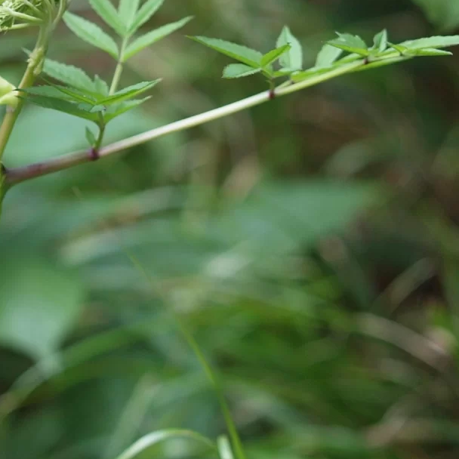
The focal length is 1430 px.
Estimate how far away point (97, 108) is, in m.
0.489
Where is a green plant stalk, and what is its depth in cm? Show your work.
Position in the image: (193, 121)
Edge pixels: (4, 180), (411, 56)
Span in the image = √((411 − 4)² + (180 − 56)²) = 425 px
Real span ≈ 14.2 cm
Depth = focal length × real span ÷ span in the image = 1430 × 14.2 ÷ 425 = 47.8 cm
